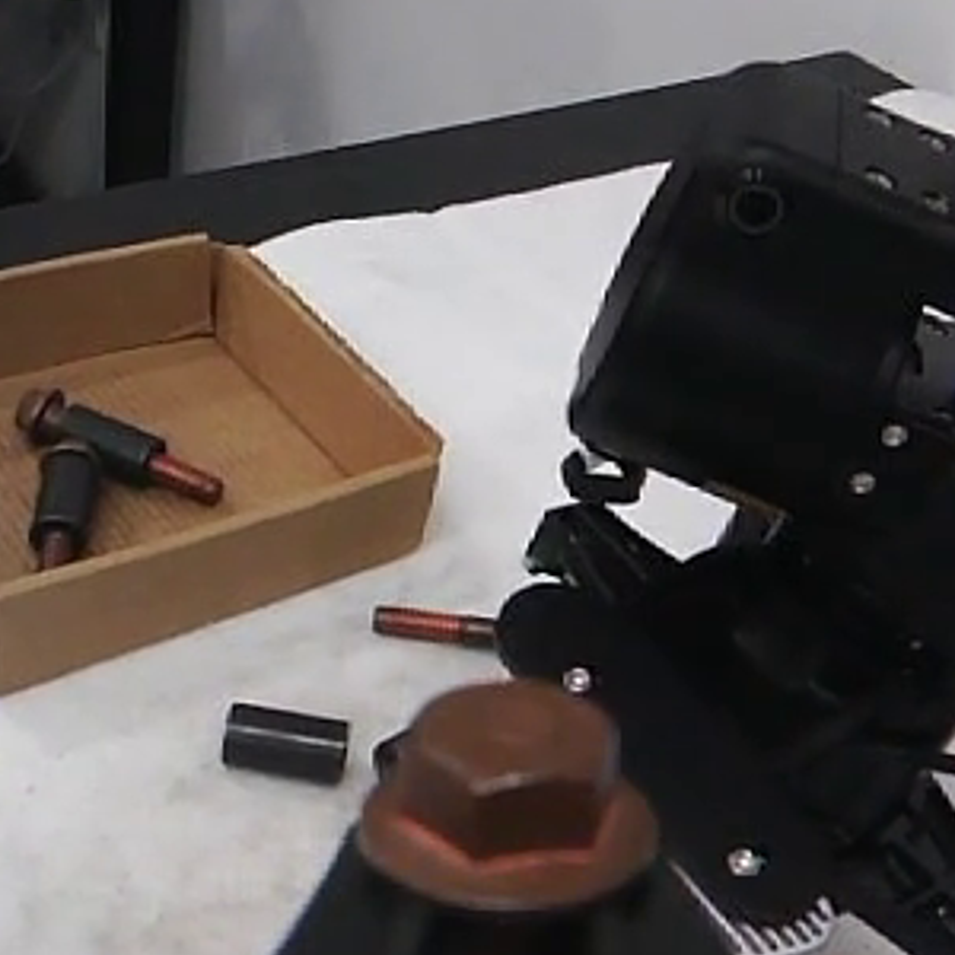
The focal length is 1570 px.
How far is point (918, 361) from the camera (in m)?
0.275
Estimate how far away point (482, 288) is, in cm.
67.0
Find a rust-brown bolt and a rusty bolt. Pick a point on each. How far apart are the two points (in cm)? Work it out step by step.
Rust-brown bolt: pixel (132, 456), depth: about 52.1 cm
Rusty bolt: pixel (507, 806), depth: about 9.7 cm
Offset in the image plane: about 12.0 cm
Depth offset = 52.1 - 9.7 = 42.4 cm
Straight-line distance = sqrt(offset in the image plane^2 + depth offset^2) = sqrt(12.0^2 + 42.4^2) = 44.1 cm
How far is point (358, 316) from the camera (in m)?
0.635
